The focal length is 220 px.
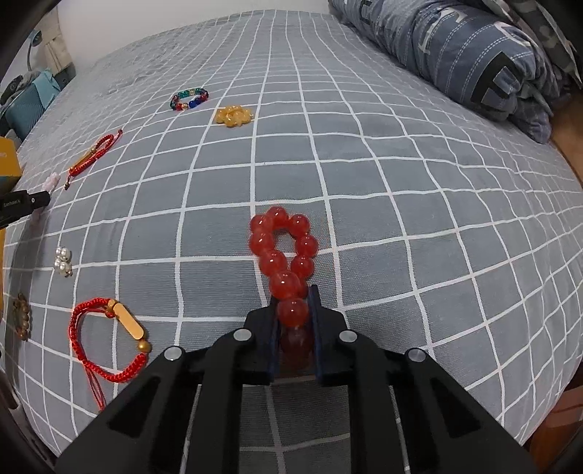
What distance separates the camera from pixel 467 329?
0.104 metres

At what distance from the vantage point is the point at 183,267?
12.1 cm

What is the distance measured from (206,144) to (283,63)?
11.43 inches

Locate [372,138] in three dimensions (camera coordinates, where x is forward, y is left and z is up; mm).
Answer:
(183, -69, 90)

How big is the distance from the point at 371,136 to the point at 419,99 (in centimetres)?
17.2

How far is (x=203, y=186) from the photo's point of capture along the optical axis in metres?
0.150

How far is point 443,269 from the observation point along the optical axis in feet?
0.409

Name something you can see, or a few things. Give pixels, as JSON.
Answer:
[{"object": "folded quilt", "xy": [473, 47]}, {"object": "red bead bracelet", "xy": [284, 251]}]

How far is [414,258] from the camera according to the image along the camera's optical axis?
129 millimetres

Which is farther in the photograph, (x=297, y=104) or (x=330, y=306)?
(x=297, y=104)

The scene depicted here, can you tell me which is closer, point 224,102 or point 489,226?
point 489,226

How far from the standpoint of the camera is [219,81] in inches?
10.84

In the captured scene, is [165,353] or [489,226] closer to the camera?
[165,353]

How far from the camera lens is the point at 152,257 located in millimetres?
122

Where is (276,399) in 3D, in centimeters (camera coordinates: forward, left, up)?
(8.8, 1.0, -7.9)

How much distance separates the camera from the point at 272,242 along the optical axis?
0.125 m

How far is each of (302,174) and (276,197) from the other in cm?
2.8

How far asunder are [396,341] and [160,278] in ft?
0.465
